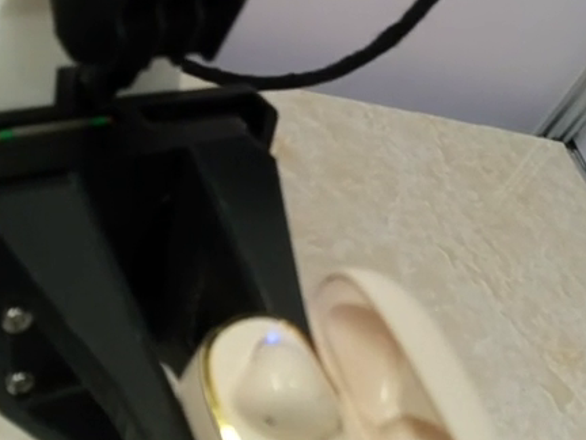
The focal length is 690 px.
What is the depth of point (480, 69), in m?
0.80
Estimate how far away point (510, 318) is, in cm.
57.4
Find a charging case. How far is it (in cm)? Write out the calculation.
Pixel: (408, 402)
Edges: (182, 377), (467, 377)
Span in the image = 467 - 182 = 285 px
True span ~ 4.6 cm
Depth = focal length * true span / span in the image = 690 * 4.6 / 285 = 11.1 cm
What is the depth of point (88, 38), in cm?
12.0
